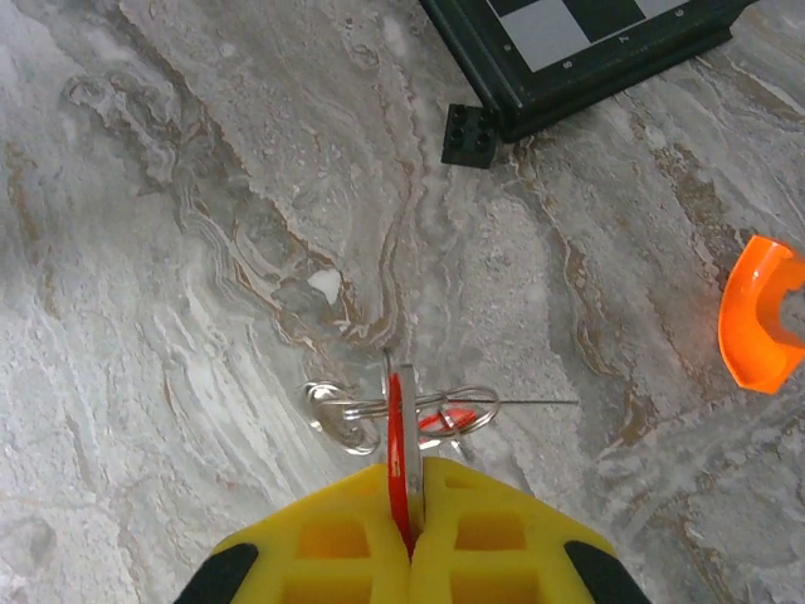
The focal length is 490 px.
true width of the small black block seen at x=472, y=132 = 3.1cm
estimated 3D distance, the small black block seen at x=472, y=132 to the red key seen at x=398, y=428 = 26.6cm
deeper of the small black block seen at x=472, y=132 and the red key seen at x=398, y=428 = the small black block
